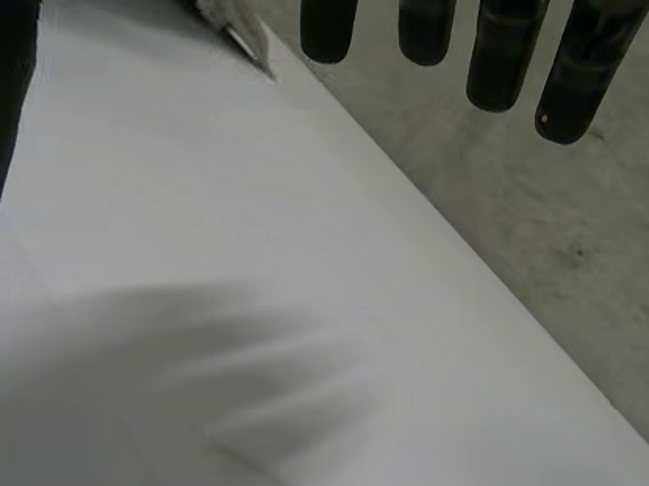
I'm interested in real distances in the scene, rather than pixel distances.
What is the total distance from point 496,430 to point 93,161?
10.49 inches

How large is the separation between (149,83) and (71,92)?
8.0cm

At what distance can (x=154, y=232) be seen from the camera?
0.880 feet

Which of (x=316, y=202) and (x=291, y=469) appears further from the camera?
(x=316, y=202)

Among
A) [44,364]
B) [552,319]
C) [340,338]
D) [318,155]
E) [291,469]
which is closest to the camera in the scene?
[44,364]

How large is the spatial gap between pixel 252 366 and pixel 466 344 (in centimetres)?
23.1

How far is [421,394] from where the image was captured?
0.328 m

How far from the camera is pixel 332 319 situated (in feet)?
1.056

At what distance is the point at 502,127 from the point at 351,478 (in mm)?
516

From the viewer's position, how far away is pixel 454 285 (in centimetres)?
52.2

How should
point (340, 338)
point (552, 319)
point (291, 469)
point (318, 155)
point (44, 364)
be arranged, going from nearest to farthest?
1. point (44, 364)
2. point (291, 469)
3. point (340, 338)
4. point (318, 155)
5. point (552, 319)

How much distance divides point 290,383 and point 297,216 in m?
0.156

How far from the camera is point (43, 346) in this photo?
183 millimetres

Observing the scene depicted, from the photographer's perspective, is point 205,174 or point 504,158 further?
point 504,158

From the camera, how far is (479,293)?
0.564 meters

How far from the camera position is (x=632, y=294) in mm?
607

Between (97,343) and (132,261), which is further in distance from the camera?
(132,261)

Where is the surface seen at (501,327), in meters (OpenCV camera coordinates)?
(0.151, 0.073, 0.530)

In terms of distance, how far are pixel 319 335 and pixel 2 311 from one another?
154 mm

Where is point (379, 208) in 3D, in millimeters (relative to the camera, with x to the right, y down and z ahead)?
(46, -29, 532)

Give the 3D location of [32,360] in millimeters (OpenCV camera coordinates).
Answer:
(-86, 35, 177)

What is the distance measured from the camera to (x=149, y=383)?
7.92 inches

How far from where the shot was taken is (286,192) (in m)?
0.407
